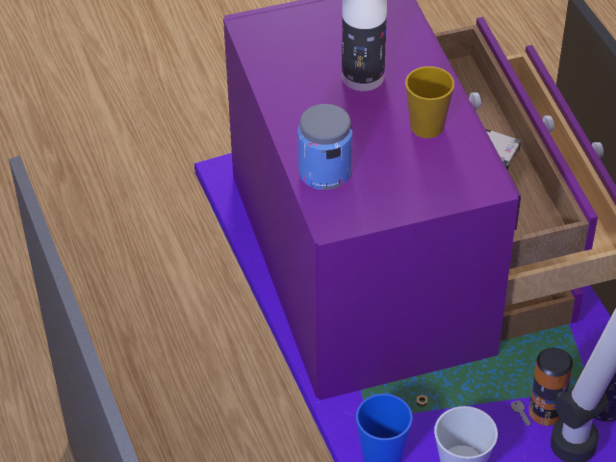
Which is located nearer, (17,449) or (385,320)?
(385,320)

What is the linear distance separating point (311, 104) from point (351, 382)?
1.421ft

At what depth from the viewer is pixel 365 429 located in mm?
2391

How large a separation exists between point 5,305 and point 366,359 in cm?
132.1

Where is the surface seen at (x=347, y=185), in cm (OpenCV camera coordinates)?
(5.7, -6.5, 229.5)

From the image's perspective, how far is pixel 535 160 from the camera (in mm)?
2537

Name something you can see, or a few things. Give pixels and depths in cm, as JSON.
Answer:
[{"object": "cup", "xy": [428, 100], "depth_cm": 228.6}, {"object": "can", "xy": [549, 384], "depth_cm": 237.3}]

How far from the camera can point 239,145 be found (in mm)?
2667

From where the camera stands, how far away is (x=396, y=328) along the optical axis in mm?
2412

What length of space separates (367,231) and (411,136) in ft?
0.65

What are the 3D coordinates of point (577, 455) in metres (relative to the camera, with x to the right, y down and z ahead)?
(0.399, 0.333, 2.388)

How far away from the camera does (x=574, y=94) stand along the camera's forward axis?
3.01 m

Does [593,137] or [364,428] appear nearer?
[364,428]

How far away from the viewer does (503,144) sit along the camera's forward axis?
100.83 inches

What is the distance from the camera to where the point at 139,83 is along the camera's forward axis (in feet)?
13.13

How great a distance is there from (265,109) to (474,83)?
1.478 feet

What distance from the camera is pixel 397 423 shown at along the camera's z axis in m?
2.39

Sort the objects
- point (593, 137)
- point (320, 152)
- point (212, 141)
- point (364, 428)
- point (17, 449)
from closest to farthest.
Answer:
point (320, 152)
point (364, 428)
point (593, 137)
point (17, 449)
point (212, 141)
